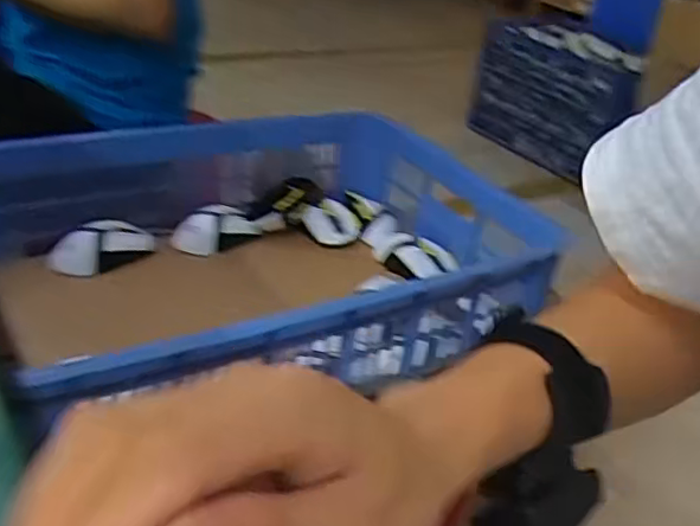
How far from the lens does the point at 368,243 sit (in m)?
0.96

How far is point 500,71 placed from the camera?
2.56 metres

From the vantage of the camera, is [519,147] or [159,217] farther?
[519,147]

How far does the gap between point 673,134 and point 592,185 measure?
0.138ft

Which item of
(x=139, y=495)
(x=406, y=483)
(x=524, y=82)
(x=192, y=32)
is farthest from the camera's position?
(x=524, y=82)

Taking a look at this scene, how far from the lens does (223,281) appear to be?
88.4cm

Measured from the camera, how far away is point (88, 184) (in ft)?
2.82

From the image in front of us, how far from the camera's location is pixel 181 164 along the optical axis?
88.9cm

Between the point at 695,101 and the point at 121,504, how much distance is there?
25.4 centimetres

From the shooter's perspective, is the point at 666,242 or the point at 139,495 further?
the point at 666,242

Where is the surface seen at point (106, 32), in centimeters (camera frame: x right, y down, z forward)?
(-30.2, -28.4, 88.6)

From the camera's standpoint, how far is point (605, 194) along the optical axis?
313 millimetres

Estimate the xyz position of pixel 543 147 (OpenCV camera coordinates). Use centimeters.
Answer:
(68.8, -41.0, 252.5)

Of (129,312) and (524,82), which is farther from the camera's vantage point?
(524,82)

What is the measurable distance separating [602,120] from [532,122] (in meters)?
0.25

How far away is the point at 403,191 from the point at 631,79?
5.334 ft

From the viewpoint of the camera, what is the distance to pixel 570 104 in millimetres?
2364

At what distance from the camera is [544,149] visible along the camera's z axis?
252.7 cm

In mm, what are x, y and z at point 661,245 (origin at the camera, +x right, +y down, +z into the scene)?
(131, -7, 297)

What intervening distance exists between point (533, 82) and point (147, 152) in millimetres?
1837

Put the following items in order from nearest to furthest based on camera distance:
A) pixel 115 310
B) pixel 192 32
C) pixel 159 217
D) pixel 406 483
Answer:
pixel 406 483, pixel 115 310, pixel 159 217, pixel 192 32

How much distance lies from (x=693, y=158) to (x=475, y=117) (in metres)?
2.49

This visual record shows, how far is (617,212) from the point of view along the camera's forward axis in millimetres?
309
